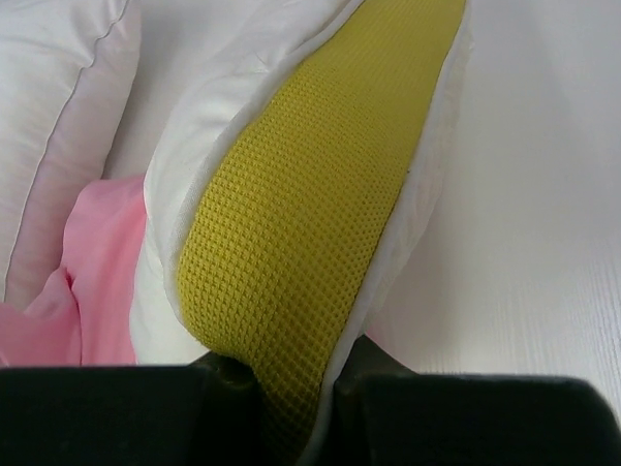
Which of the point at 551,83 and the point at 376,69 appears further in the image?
the point at 551,83

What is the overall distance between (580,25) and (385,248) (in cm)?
35.3

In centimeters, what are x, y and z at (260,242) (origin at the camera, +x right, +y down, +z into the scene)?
(-0.9, 0.2, 7.7)

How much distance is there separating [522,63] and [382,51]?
0.992ft

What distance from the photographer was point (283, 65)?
3.76 inches

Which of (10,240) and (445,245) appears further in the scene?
(10,240)

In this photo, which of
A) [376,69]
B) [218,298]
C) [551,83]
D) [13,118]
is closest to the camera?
[218,298]

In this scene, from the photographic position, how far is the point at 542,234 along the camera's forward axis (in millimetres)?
314

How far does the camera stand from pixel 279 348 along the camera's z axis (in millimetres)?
74

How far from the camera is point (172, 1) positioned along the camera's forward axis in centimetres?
58.2

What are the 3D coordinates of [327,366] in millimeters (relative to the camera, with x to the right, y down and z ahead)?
(3, 24, 74)

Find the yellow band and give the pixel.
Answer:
[312,189]

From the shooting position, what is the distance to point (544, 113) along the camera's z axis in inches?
12.77

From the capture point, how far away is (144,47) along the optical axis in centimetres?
59.6

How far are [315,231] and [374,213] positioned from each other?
1.4 cm

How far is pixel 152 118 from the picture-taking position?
56.9cm

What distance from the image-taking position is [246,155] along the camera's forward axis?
8.5 centimetres

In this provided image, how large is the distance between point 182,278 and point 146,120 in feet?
1.847
